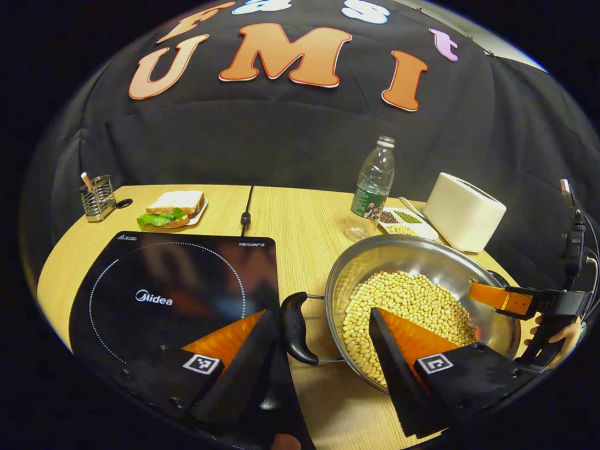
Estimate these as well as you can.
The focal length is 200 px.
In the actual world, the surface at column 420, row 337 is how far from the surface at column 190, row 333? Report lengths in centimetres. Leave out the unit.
18.4
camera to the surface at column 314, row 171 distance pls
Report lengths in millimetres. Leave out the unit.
651
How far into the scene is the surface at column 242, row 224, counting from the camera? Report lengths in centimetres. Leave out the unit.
37.7
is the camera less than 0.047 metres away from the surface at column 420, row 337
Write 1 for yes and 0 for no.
0
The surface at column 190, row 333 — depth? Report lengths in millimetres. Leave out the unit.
136
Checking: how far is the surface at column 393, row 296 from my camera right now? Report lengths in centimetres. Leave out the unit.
24.1
